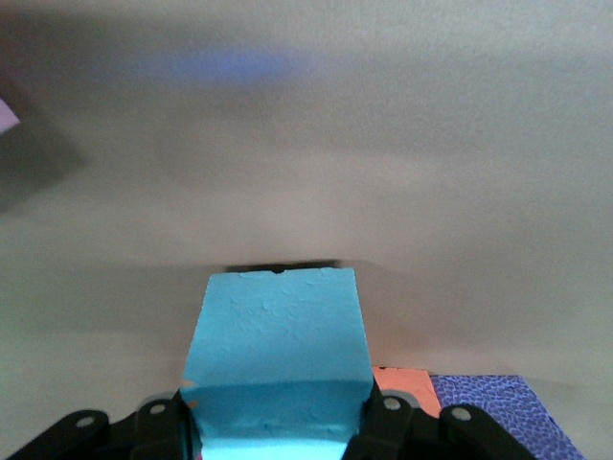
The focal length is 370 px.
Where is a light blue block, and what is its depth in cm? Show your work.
Position in the image: (280, 374)
Endpoints: (186, 366), (370, 362)
Size in the image = √((370 − 186)² + (366 − 362)²) = 184 px
Actual size ≈ 6.0 cm
Distance from the camera = focal length × actual size ÷ size in the image = 370 × 6.0 ÷ 184 = 12.1 cm
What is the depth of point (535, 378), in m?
0.223
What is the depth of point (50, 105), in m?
0.133
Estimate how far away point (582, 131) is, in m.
0.143
